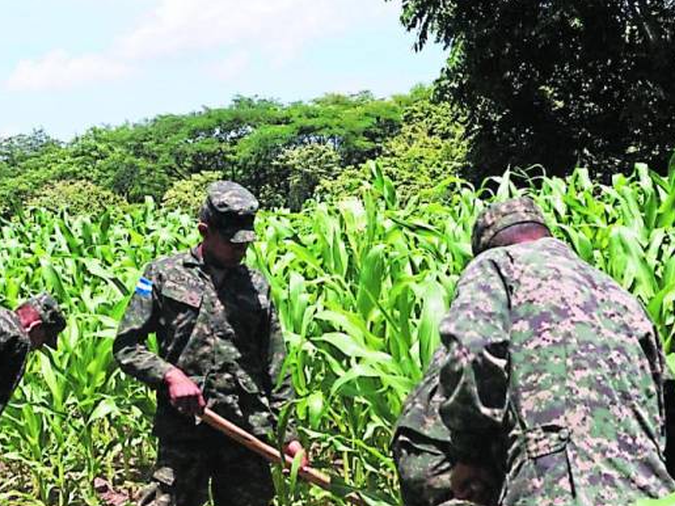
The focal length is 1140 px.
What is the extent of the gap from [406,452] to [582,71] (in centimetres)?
1802

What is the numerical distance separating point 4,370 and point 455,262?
6.24ft

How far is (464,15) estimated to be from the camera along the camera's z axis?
61.3 ft

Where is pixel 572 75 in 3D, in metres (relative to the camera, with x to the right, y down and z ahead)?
(4.20, -3.18, 20.40)

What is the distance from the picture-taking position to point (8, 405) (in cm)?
575

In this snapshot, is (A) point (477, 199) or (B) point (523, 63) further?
(B) point (523, 63)

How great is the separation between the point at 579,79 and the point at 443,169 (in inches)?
297

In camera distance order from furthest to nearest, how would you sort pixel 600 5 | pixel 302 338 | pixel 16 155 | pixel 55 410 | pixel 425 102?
pixel 16 155 > pixel 425 102 > pixel 600 5 > pixel 55 410 > pixel 302 338

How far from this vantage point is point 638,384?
2.54m

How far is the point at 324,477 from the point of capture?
3.96 m

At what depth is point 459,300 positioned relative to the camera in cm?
267

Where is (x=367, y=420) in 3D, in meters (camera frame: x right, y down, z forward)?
(0.12, 0.64, 4.44)

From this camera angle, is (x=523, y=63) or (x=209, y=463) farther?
(x=523, y=63)

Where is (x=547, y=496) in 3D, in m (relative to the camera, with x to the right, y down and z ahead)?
(0.44, 0.51, 2.43)

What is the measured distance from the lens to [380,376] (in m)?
3.64

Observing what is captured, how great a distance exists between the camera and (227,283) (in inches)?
169

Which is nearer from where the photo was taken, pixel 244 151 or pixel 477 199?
pixel 477 199

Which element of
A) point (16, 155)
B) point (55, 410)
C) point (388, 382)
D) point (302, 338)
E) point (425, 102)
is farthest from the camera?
point (16, 155)

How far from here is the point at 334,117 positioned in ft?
166

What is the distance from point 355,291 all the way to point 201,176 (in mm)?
43323

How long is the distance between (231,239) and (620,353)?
76.6 inches

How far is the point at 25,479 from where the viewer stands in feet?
21.8

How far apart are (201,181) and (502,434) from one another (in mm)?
43917
